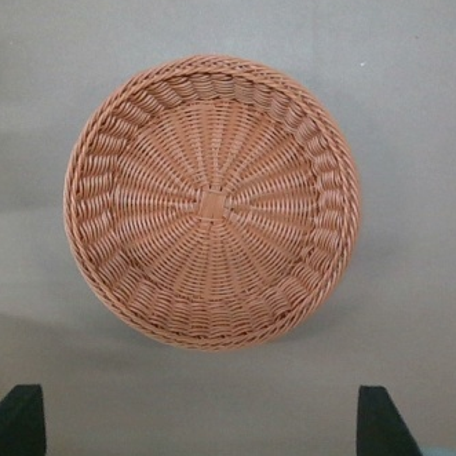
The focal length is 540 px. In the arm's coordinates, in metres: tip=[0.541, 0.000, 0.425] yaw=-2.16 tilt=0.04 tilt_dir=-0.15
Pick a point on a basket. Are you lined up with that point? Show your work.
Basket: at (211, 200)
Where the gripper would land: (237, 221)
Gap right in the image ≈ -0.027 m
Gap up in the image ≈ 0.023 m
Image right, in the arm's axes = (cos(yaw), sin(yaw)) = (cos(-2.16), sin(-2.16)) = (-0.556, -0.831)
Image up, in the arm's axes = (-sin(yaw), cos(yaw)) = (0.831, -0.556)
Move = gap right × image right + gap up × image up = -0.027 × (-0.556, -0.831) + 0.023 × (0.831, -0.556) = (0.034, 0.010) m
Goal = tip + move = (0.541, 0.000) + (0.034, 0.010) = (0.575, 0.010) m
Length of the move = √(0.034² + 0.010²) = 0.035 m
Lined up (within 0.02 m)? 0.035 ≥ 0.02, so no
